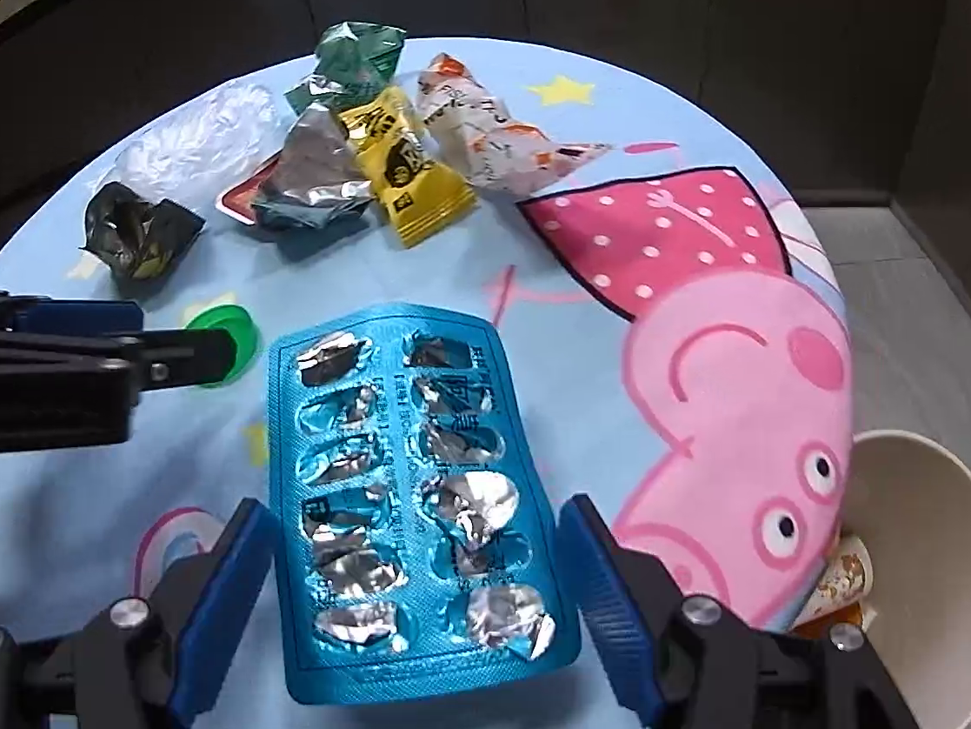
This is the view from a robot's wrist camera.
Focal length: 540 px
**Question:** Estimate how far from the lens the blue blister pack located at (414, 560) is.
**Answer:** Depth: 10.7 cm.

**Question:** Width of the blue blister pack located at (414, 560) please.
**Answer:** Roughly 6.1 cm.

